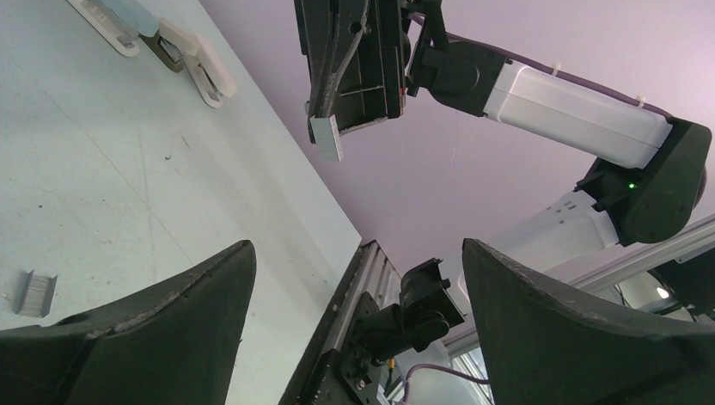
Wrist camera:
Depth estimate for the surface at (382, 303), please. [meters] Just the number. 0.650
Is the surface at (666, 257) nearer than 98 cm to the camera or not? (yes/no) yes
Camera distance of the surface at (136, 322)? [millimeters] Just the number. 72
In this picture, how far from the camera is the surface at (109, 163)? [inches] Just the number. 12.4
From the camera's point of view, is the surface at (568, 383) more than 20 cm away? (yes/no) no
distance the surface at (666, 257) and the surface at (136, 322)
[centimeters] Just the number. 87.7
